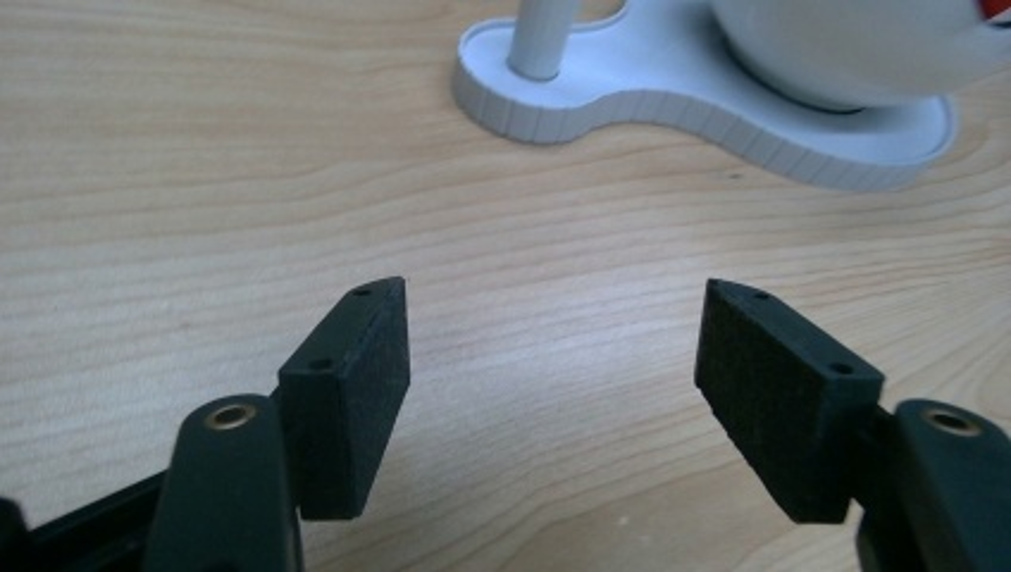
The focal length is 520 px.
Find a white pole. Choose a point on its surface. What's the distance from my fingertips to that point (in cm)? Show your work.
Where the fingertips would meet: pixel (550, 320), depth ≈ 11.4 cm
White pole: pixel (535, 44), depth ≈ 18.3 cm
Ahead = object depth - fingertip depth = 18.3 - 11.4 = 6.9 cm
Right of the fingertips ≈ 0.1 cm
Down from the fingertips ≈ -9.4 cm
Total distance = √(ahead² + right² + down²) = √(6.9² + 0.1² + (-9.4)²) = 11.7 cm
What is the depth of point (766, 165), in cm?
21.4
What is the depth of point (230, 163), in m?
0.157
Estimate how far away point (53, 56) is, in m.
0.166
